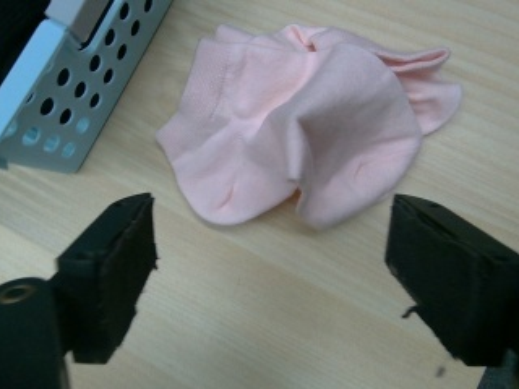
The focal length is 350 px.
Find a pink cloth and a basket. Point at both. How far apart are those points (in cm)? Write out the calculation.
Pink cloth: at (310, 109), depth ≈ 16.5 cm
Basket: at (31, 123), depth ≈ 15.1 cm
Difference in the image plane ≈ 12.3 cm
Depth difference = 16.5 − 15.1 = 1.4 cm
Distance = √(difference in the image plane² + depth difference²) = √(12.3² + 1.4²) = 12.4 cm
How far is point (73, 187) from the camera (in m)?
0.21
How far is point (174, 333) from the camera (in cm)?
19.4
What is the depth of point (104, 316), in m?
0.07
